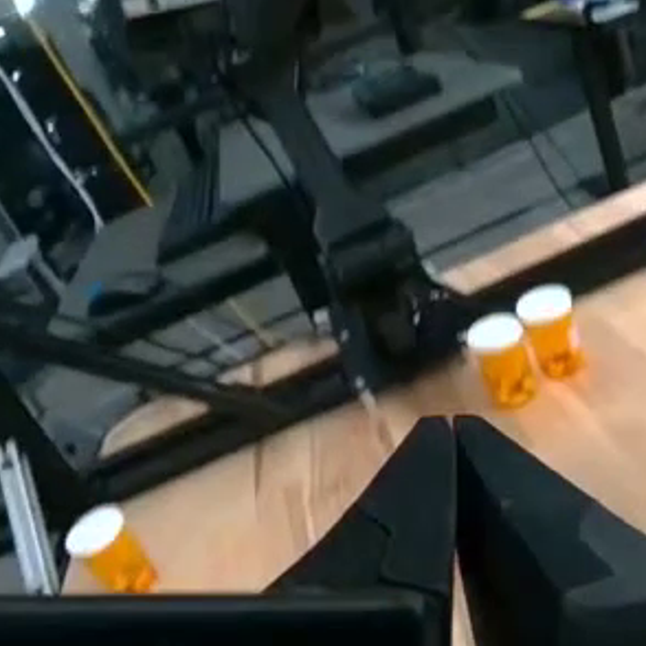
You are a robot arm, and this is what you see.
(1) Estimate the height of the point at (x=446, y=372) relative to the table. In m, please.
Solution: 0.000
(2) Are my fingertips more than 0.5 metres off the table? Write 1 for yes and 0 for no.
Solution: 0.
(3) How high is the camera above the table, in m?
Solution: 0.362
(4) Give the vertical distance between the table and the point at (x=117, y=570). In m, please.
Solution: 0.029
